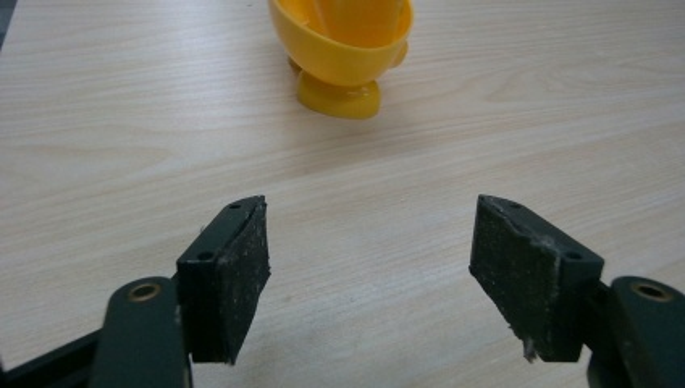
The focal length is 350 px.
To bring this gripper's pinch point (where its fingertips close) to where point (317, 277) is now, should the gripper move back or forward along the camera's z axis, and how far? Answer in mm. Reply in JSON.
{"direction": "forward", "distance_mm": 34}

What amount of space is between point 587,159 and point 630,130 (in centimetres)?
7.6

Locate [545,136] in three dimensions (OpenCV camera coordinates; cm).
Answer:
(14.3, -4.0, 24.3)

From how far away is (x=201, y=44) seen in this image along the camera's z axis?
0.238 meters

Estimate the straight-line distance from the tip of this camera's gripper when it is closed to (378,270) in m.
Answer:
0.049

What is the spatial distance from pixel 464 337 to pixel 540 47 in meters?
0.310

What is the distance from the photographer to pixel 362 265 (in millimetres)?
153

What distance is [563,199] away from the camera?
204 mm

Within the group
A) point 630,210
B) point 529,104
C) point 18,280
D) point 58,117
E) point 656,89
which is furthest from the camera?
point 656,89

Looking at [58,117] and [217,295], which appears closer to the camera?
[217,295]

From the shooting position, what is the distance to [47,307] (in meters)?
0.121

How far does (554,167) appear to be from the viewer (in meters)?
0.223

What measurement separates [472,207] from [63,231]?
18.8 centimetres

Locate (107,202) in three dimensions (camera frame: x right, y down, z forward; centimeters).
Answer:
(-10.1, 0.4, 15.0)

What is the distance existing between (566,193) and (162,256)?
0.720 ft

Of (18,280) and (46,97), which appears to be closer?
(18,280)

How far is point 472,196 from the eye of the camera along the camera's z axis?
192mm

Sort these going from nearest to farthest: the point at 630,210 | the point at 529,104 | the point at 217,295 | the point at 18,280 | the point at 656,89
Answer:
the point at 217,295 < the point at 18,280 < the point at 630,210 < the point at 529,104 < the point at 656,89

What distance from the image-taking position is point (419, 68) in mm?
268

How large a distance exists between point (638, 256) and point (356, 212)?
15.6 centimetres

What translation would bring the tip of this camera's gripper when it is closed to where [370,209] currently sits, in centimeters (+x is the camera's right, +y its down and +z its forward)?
(0.4, 0.1, 6.1)

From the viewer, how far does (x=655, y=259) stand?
187 millimetres

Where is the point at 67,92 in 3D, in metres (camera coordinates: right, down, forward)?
(-0.148, -0.054, 0.187)

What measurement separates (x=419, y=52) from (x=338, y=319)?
229 mm

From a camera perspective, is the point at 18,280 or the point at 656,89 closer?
the point at 18,280

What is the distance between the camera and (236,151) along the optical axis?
18.2cm

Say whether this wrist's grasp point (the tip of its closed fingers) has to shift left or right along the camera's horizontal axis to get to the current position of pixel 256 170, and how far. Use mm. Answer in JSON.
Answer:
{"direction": "left", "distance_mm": 53}
